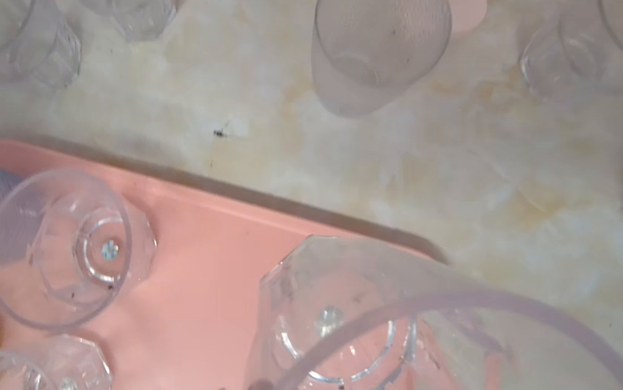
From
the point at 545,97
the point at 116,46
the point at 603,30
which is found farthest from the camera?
the point at 545,97

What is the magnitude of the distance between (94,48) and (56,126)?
0.069 metres

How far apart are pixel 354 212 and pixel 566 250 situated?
0.514ft

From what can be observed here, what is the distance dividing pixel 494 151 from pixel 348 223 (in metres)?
0.125

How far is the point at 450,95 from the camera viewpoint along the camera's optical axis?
346 millimetres

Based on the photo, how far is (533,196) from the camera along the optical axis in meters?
0.344

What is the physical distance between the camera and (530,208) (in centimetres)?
34.2

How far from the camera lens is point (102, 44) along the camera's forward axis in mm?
317

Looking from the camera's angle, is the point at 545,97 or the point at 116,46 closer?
the point at 116,46

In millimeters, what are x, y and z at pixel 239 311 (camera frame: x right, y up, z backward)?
(-55, -80, -304)

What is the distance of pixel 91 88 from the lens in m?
0.312

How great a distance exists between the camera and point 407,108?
1.118ft

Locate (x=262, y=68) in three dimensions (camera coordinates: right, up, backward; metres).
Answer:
(-0.042, 0.096, -0.330)

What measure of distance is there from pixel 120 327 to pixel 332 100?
0.726ft

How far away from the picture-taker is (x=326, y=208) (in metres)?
0.323

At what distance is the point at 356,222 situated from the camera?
325 millimetres

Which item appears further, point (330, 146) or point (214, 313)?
point (330, 146)
